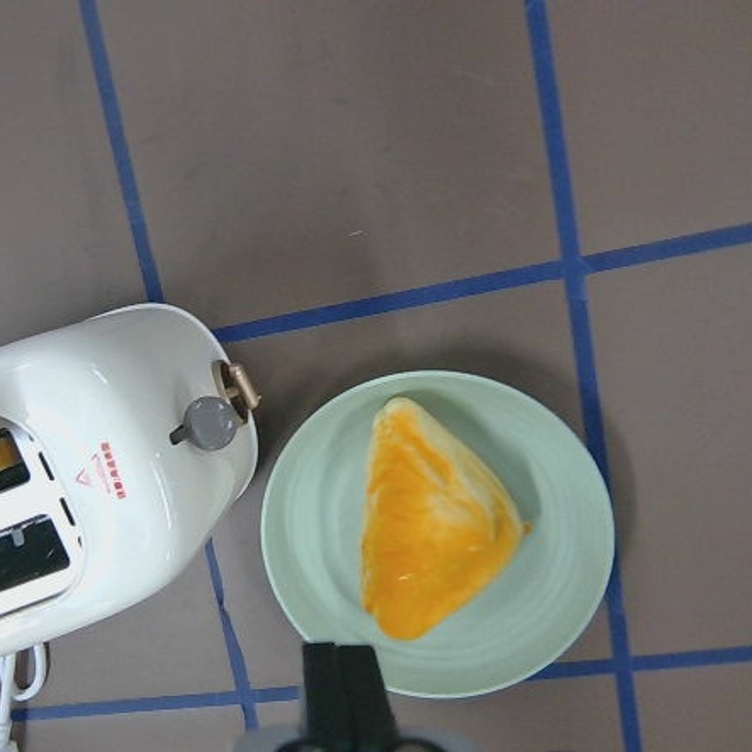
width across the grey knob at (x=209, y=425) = 2.4 cm
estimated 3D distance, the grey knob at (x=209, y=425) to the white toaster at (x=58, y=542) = 8.4 cm
